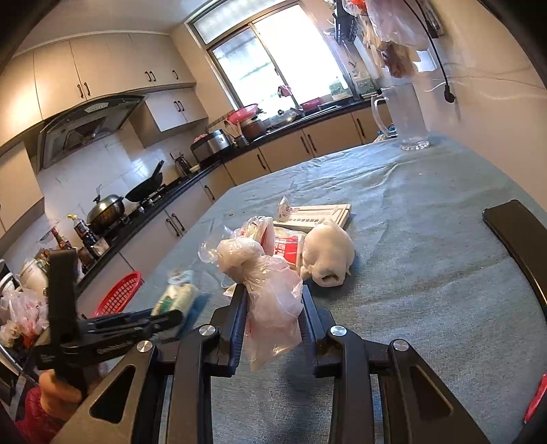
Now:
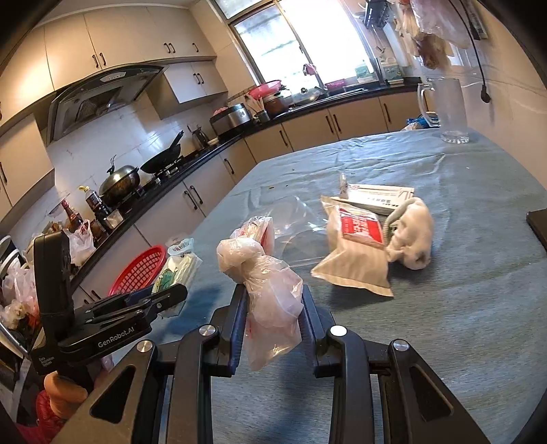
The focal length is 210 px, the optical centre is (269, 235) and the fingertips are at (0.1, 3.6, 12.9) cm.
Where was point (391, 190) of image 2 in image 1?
[328, 209]
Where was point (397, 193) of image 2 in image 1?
[332, 211]
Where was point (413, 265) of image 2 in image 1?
[323, 282]
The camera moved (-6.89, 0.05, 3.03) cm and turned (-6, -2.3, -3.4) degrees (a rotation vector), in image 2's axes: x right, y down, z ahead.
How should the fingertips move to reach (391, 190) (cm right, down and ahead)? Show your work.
In image 1: (328, 209)
Lens distortion: too large to triangulate
Estimated depth ~ 24.2 cm
Right of the camera ~ 16.4 cm
Down from the camera ~ -6.1 cm
Offset = (right, down, depth) - fingertips = (16.4, -6.1, 24.2) - (0.1, 3.6, 12.9) = (16.3, -9.7, 11.3) cm
Between the fingers? no
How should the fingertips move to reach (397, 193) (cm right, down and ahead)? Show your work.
In image 1: (332, 211)
Lens distortion: too large to triangulate
Estimated depth ~ 23.3 cm
Right of the camera ~ 16.6 cm
Down from the camera ~ -5.5 cm
Offset = (right, down, depth) - fingertips = (16.6, -5.5, 23.3) - (0.1, 3.6, 12.9) = (16.5, -9.1, 10.4) cm
Between the fingers? no
